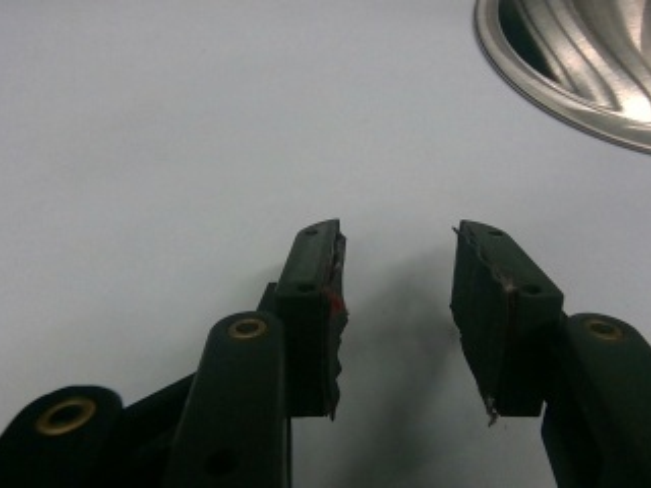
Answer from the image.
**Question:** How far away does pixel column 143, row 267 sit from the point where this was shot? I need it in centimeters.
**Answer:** Approximately 13.1cm.

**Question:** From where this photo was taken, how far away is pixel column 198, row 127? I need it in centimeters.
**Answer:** Approximately 16.1cm.

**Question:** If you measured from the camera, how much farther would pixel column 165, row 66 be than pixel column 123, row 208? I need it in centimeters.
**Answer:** Approximately 3.8cm.

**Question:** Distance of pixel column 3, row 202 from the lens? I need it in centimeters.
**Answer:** Approximately 15.1cm.

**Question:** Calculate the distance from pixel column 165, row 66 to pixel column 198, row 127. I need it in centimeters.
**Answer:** Approximately 4.2cm.

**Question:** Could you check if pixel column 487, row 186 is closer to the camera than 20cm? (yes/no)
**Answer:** Yes.

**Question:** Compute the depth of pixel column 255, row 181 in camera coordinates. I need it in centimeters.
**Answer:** Approximately 14.4cm.

